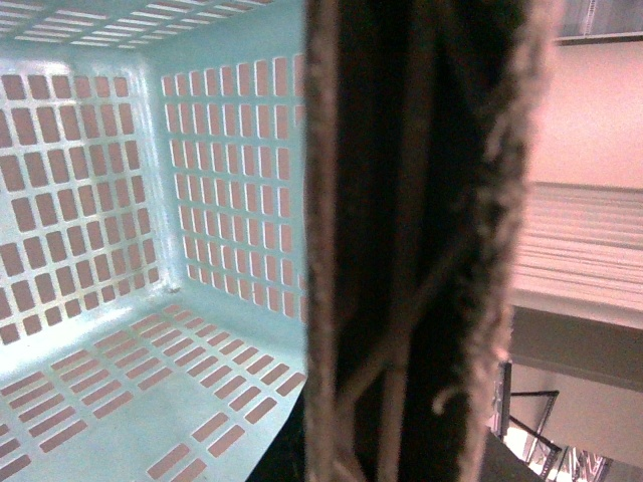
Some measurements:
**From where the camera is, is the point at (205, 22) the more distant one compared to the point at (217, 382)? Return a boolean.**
False

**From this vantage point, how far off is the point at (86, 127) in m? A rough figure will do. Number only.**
0.27

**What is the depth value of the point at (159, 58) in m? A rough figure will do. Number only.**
0.28

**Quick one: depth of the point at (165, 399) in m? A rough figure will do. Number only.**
0.26

